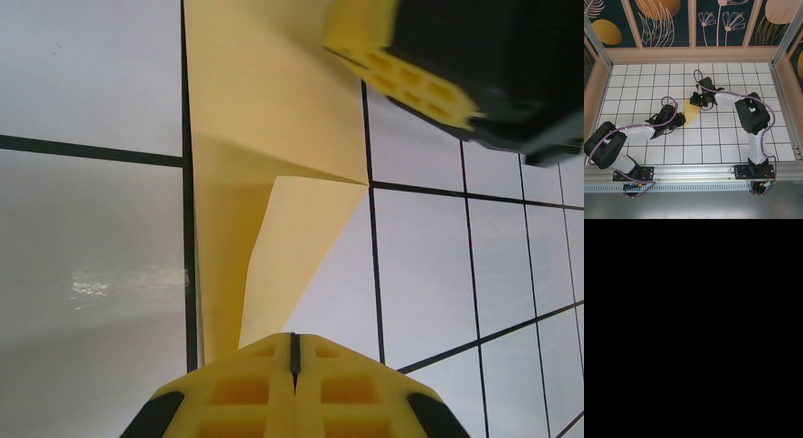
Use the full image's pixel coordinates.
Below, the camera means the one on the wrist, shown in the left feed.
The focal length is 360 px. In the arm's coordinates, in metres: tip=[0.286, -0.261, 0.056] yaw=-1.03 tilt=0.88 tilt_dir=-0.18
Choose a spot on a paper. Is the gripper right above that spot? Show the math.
Paper: at (265, 137)
Where the gripper would land: (213, 331)
Offset right in the image ≈ 0.020 m
Offset up in the image ≈ 0.079 m
Image right, in the arm's axes = (cos(yaw), sin(yaw)) = (cos(-1.03), sin(-1.03)) = (0.515, -0.857)
Image up, in the arm's axes = (-sin(yaw), cos(yaw)) = (0.857, 0.515)
Move = offset right × image right + offset up × image up = 0.020 × (0.515, -0.857) + 0.079 × (0.857, 0.515) = (0.078, 0.024) m
Target = tip + move = (0.286, -0.261) + (0.078, 0.024) = (0.364, -0.237) m
Distance to move = √(0.078² + 0.024²) = 0.082 m
Lined up (within 0.02 m)? 0.082 ≥ 0.02, so no
